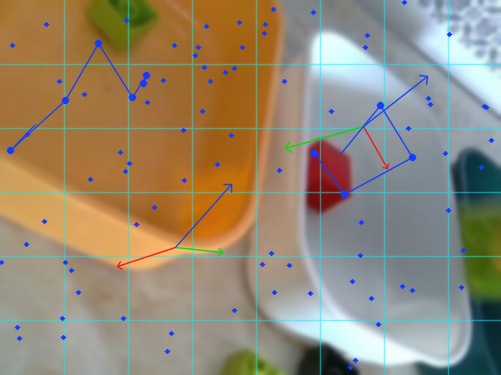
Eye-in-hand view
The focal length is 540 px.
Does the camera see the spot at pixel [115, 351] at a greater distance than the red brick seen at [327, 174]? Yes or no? No.
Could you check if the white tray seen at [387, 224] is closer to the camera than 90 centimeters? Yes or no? Yes.
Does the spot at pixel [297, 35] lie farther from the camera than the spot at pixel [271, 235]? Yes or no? Yes.
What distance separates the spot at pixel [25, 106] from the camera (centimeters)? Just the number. 29.0
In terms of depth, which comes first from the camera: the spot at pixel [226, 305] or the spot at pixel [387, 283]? spot at pixel [226, 305]
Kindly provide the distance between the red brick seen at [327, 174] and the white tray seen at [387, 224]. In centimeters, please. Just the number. 10.0
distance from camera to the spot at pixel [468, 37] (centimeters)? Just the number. 70.3
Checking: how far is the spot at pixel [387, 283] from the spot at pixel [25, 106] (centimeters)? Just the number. 29.1
